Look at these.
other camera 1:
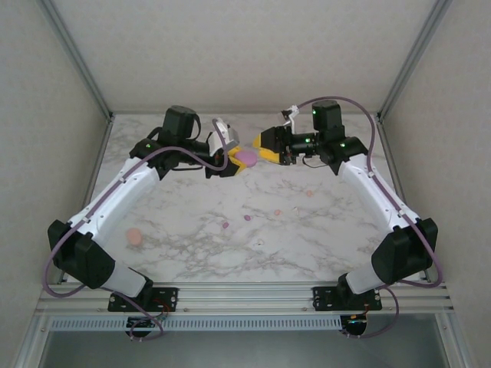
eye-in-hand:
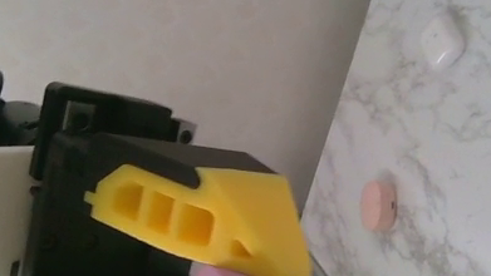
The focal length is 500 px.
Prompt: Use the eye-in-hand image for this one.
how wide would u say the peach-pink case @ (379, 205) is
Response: approx. 4.2 cm

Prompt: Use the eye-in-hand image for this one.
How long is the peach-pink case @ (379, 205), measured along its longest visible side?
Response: approx. 6.2 cm

